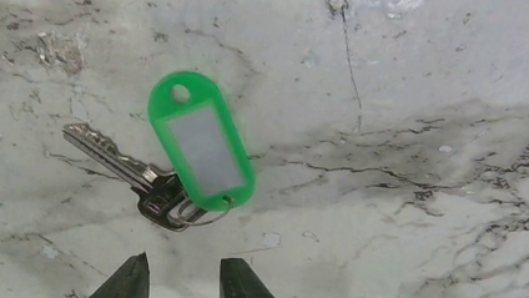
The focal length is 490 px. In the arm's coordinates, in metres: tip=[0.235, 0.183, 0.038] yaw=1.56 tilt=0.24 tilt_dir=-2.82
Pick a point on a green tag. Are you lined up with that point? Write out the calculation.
Green tag: pixel (189, 112)
Where the gripper would land: (191, 215)
Error right in the image ≈ 0.000 m
Error up in the image ≈ 0.041 m
Image right, in the arm's axes = (cos(yaw), sin(yaw)) = (cos(1.56), sin(1.56)) = (0.011, 1.000)
Image up, in the arm's axes = (-sin(yaw), cos(yaw)) = (-1.000, 0.011)
Move = error right × image right + error up × image up = 0.000 × (0.011, 1.000) + 0.041 × (-1.000, 0.011) = (-0.041, 0.000) m
Goal = tip + move = (0.235, 0.183) + (-0.041, 0.000) = (0.194, 0.183) m
Distance to move = √((-0.041)² + 0.000²) = 0.041 m
Lined up (within 0.02 m)? 0.041 ≥ 0.02, so no
